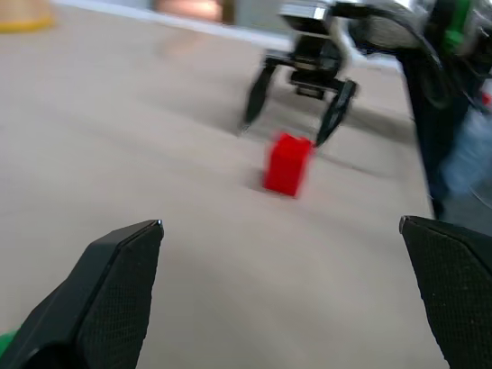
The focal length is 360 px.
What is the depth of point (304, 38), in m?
0.35
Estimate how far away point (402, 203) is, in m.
0.30
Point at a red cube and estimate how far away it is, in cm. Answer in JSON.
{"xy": [290, 154], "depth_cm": 26.9}
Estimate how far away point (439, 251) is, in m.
0.08
